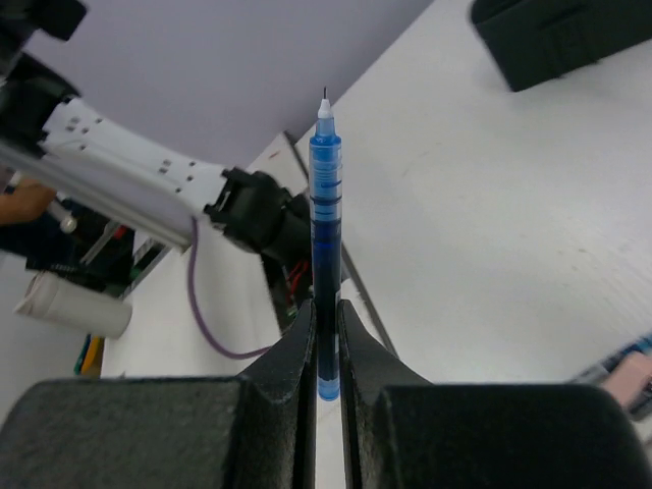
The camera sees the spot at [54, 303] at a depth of 0.744 meters.
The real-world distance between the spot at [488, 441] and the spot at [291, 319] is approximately 0.495 meters.
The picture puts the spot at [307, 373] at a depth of 0.086 meters.
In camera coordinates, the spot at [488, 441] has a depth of 0.031 meters.
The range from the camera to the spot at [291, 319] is 0.516 meters.
